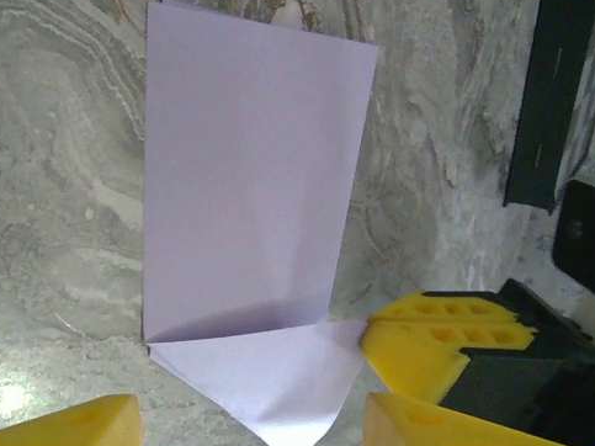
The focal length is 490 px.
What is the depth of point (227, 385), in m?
0.177
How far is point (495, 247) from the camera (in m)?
0.503
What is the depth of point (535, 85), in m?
0.413
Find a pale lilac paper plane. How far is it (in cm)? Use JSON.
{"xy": [258, 104], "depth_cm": 15.4}
